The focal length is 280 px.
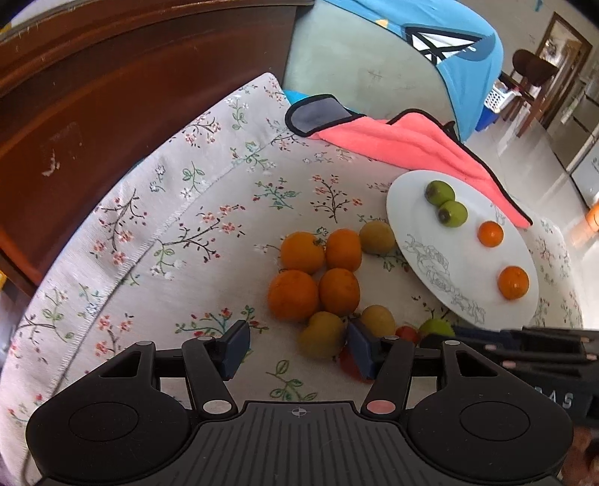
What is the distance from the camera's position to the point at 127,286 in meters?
0.172

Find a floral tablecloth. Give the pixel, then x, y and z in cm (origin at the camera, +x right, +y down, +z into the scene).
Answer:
[209,209], at (-7.5, -4.1, 22.1)

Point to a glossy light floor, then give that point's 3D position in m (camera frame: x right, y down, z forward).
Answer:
[523, 150], at (1.767, -0.860, 1.559)

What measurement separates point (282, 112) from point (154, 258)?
250 millimetres

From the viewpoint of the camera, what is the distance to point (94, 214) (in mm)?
162

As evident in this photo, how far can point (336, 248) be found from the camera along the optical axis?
0.190 m

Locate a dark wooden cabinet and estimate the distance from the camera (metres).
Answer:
[112,93], 0.138 metres

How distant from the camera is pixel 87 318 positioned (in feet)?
0.488

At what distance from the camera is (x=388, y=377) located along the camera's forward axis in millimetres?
74

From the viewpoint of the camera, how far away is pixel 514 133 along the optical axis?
1.738 m

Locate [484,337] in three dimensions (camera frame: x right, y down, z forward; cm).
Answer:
(12.4, 5.3, 15.3)

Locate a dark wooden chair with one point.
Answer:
(531, 67)

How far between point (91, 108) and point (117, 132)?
0.035m

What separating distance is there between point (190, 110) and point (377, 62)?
0.280 m

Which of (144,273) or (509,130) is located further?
(509,130)

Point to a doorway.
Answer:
[565, 49]

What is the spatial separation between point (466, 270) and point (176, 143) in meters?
0.290

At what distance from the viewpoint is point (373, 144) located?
300mm

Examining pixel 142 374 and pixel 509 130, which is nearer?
pixel 142 374

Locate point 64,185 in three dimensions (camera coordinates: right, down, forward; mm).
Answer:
(-165, -52, 139)

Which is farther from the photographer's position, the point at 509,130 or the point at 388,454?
the point at 509,130

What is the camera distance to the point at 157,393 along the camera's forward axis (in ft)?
0.202
